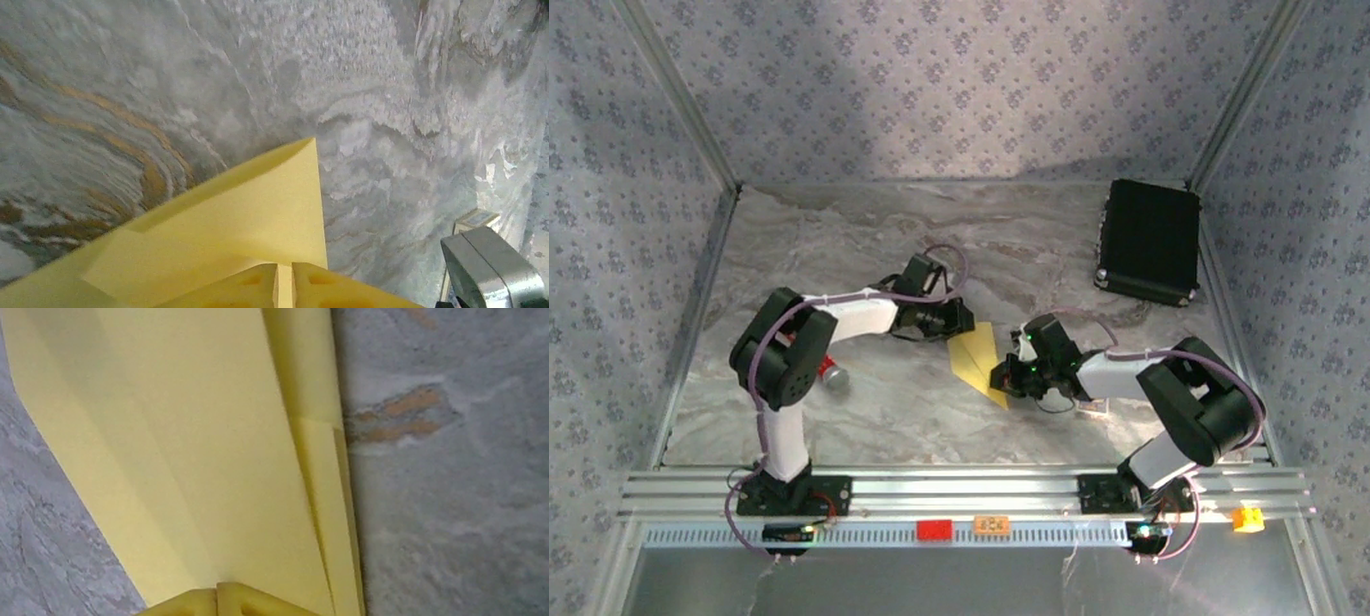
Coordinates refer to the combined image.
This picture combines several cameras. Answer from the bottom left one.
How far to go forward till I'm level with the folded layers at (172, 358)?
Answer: 1.2 centimeters
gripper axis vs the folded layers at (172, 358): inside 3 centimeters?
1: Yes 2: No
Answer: 2
